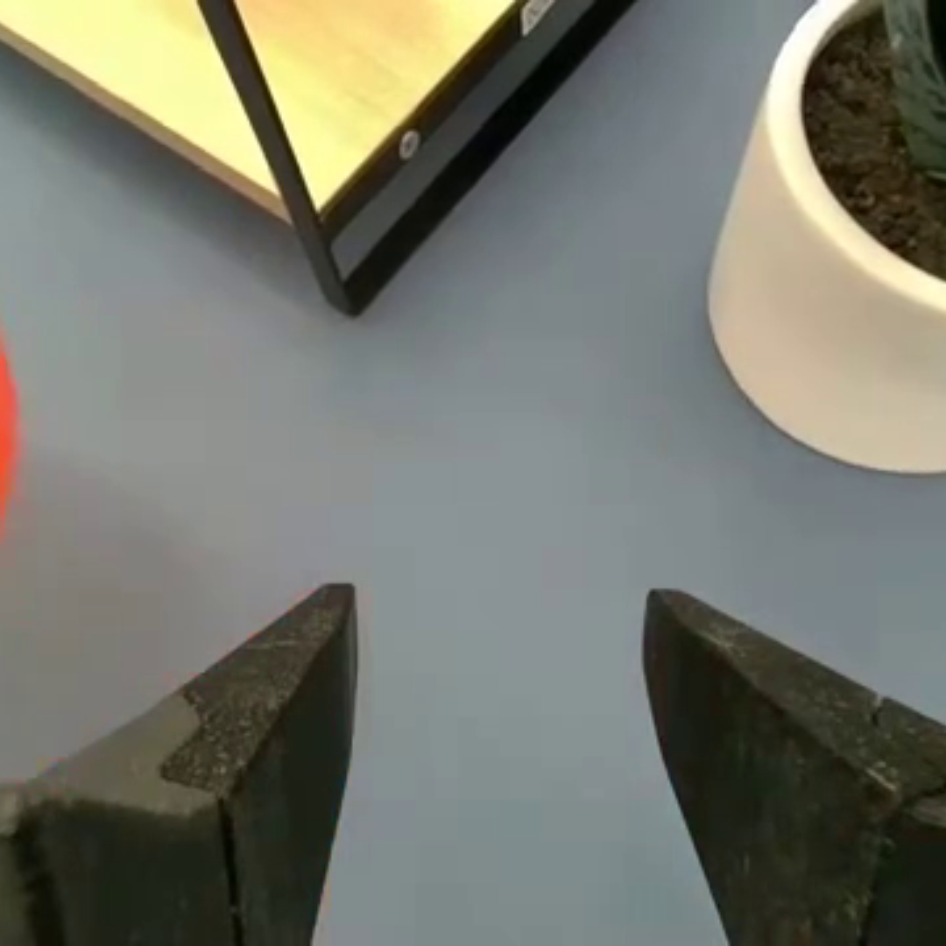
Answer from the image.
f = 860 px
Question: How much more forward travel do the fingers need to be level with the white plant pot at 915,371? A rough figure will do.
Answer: about 0.08 m

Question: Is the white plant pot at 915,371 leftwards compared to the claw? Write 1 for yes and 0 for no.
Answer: 0

